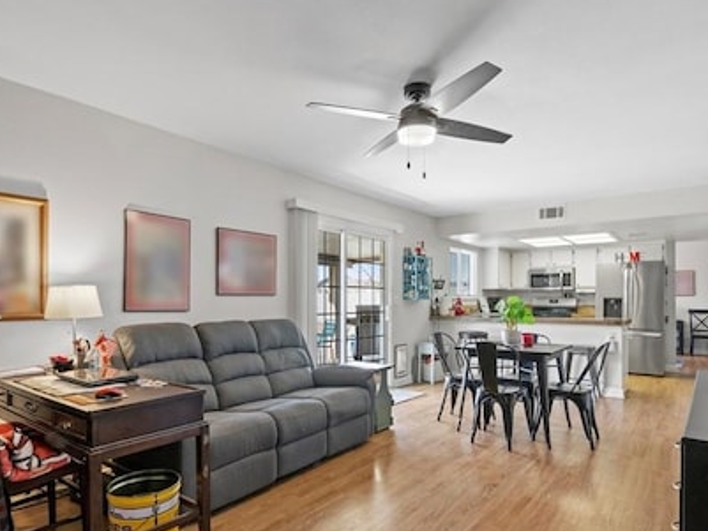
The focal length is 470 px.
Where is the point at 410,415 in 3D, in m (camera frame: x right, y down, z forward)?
(0.60, 1.62, 4.97)

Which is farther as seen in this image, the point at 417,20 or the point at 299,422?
the point at 299,422

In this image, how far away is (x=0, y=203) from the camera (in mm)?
2824

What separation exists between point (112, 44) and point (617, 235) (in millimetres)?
7369

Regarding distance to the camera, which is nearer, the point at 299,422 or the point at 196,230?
the point at 299,422

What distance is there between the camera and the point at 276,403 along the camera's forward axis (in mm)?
3426

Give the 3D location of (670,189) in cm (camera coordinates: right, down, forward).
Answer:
(366, -86, 566)

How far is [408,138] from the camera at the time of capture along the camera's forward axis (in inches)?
118

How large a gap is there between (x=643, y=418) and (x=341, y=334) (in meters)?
3.31

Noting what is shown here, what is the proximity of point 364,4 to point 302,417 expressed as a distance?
2.53 m

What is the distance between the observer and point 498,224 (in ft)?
22.7

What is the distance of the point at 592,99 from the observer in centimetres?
326

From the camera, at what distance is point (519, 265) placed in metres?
10.3

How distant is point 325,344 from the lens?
5345mm

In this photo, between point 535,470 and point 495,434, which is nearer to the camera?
point 535,470

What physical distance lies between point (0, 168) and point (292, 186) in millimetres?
2556

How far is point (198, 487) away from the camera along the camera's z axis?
2223 millimetres

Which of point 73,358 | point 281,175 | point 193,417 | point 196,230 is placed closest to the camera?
point 193,417

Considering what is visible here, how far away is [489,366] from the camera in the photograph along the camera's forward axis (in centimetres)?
392

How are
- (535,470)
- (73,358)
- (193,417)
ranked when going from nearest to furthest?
(193,417), (73,358), (535,470)

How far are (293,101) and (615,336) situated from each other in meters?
5.01

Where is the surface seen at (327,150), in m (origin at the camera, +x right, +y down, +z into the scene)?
(-0.24, -1.00, 4.25)

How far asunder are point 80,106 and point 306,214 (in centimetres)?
222
